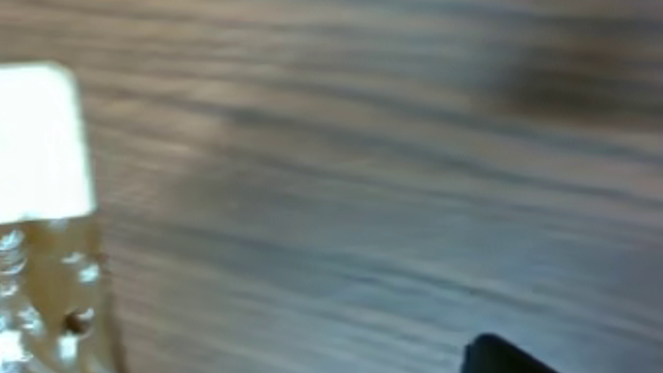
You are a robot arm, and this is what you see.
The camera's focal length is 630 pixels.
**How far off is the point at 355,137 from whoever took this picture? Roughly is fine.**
6 inches.

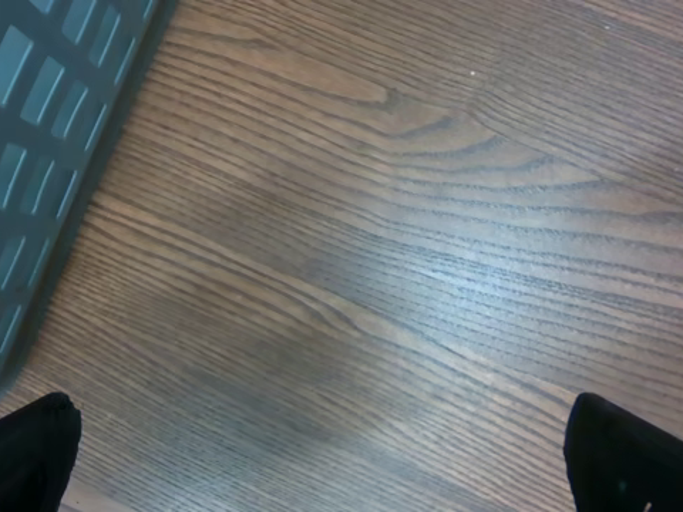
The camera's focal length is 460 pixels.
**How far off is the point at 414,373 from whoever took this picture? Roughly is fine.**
10 inches.

